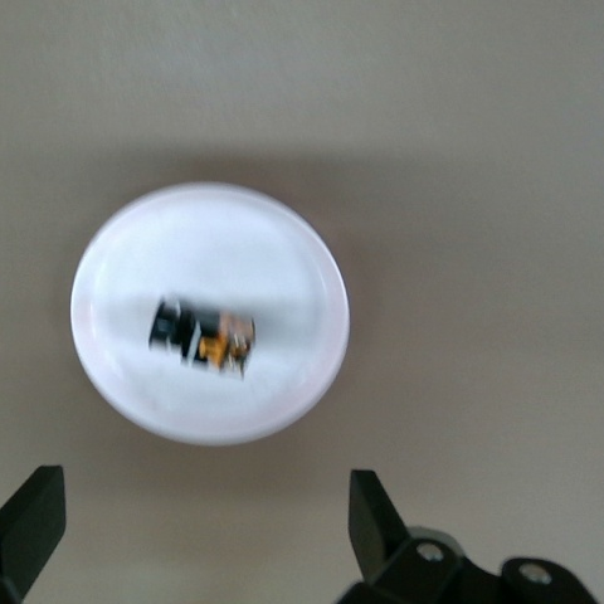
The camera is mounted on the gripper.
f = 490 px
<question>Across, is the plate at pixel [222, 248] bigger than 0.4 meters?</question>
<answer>No.</answer>
